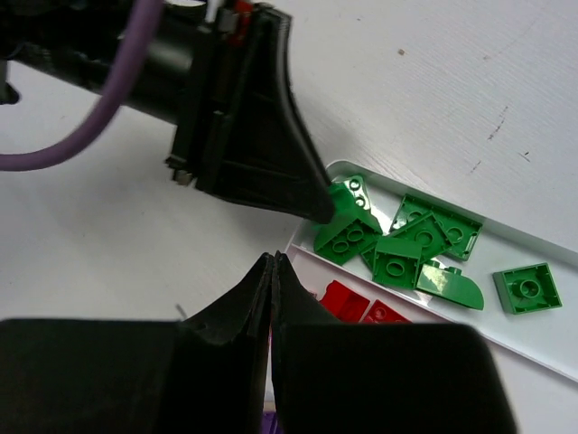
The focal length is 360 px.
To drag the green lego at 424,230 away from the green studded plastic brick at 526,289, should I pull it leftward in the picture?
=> yes
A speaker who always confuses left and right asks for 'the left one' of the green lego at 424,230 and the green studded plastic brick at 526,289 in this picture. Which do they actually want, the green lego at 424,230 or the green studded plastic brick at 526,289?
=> the green studded plastic brick
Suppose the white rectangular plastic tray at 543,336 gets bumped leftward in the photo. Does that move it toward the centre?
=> yes
